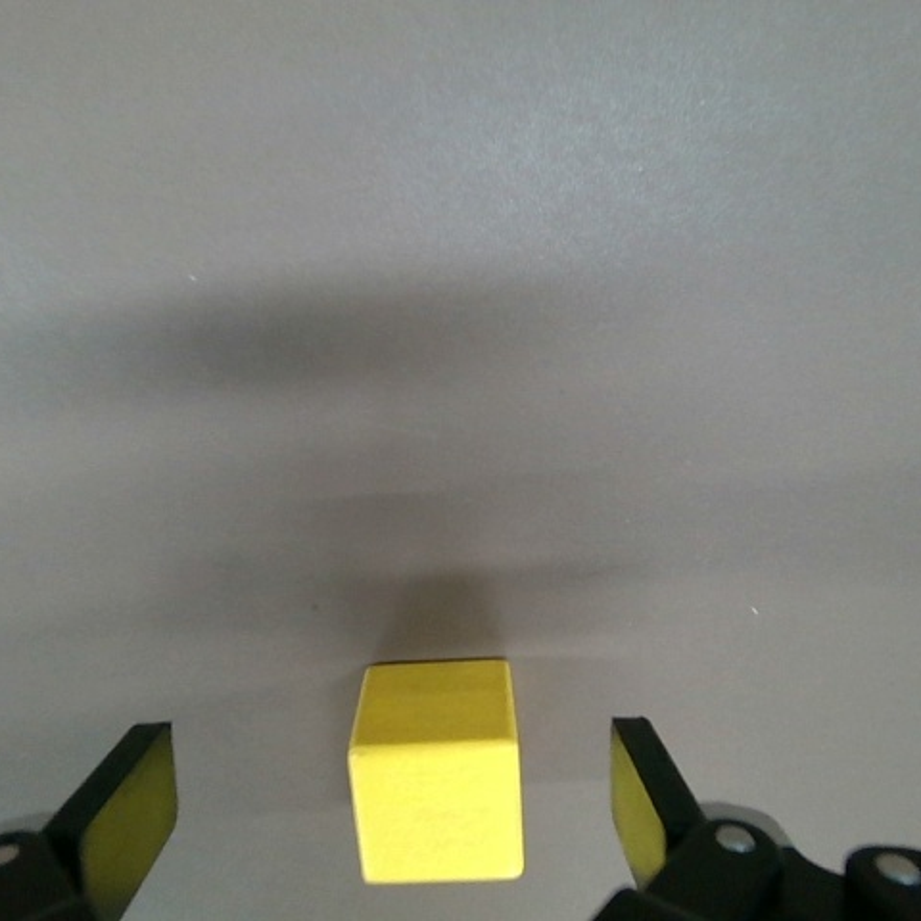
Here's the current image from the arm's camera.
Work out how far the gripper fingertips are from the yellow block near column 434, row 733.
6.4cm
